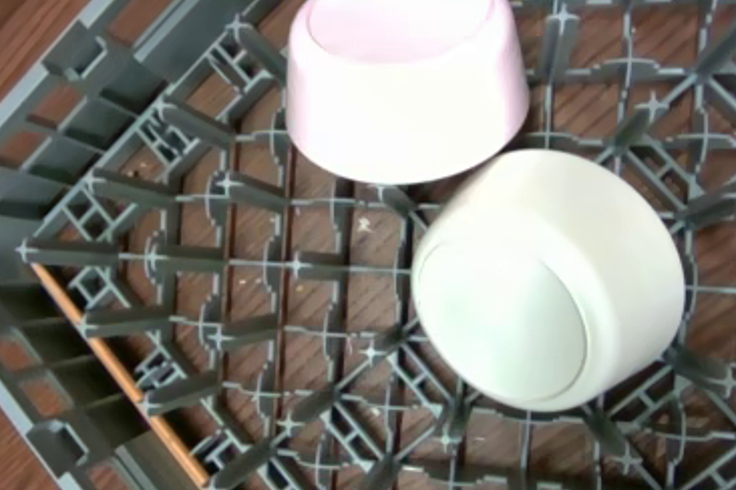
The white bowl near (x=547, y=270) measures 11 cm across.
